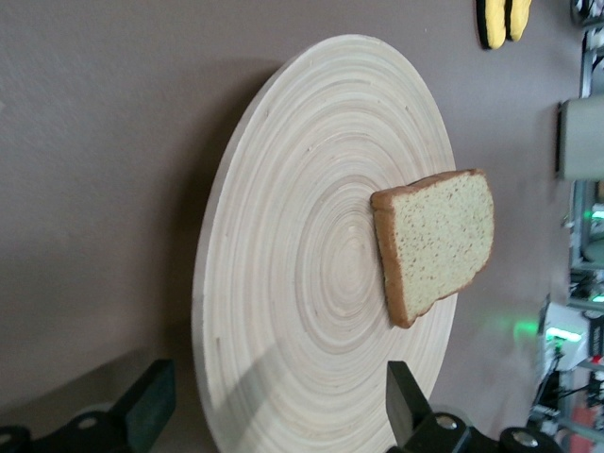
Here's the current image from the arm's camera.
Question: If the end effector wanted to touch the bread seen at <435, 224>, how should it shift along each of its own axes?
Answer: Go 12.0 centimetres to the right, 5.5 centimetres up and 14.9 centimetres forward.

